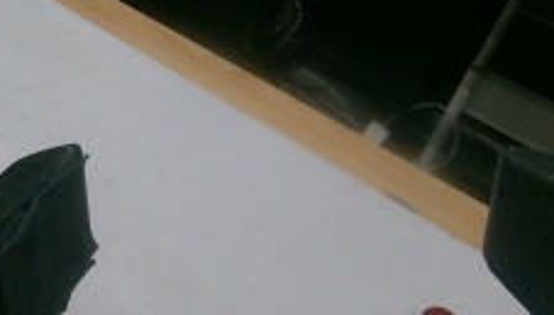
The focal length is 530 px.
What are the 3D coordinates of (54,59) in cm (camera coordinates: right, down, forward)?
(-19.3, -8.5, 44.8)

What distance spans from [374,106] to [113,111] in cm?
160.5

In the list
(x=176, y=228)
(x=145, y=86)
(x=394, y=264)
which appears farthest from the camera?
(x=145, y=86)

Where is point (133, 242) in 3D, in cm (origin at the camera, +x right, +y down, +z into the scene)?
(-8.6, 5.1, 31.0)

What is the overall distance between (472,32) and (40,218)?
1685mm

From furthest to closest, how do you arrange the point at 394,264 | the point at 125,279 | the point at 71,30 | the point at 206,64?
the point at 206,64, the point at 71,30, the point at 394,264, the point at 125,279

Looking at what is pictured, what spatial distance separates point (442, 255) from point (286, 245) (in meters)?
0.116

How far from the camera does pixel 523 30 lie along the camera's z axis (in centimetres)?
149.1

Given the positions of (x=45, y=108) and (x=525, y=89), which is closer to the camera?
(x=45, y=108)

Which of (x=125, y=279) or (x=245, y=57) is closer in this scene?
(x=125, y=279)

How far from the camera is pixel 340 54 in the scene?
6.633 ft

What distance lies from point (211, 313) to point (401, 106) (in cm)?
166.2

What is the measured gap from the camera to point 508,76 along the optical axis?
1564 millimetres

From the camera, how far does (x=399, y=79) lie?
6.048 feet

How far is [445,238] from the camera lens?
1.295 feet

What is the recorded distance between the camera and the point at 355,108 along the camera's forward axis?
1954mm

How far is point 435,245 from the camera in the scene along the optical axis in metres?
0.387

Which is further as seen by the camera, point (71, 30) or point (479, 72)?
point (479, 72)

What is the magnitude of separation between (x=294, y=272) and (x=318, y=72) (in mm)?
1821

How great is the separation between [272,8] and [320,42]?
272 millimetres

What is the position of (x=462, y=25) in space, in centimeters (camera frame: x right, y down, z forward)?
(55.1, -39.4, 161.9)

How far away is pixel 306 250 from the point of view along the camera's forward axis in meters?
0.346

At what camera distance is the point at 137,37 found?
21.97 inches
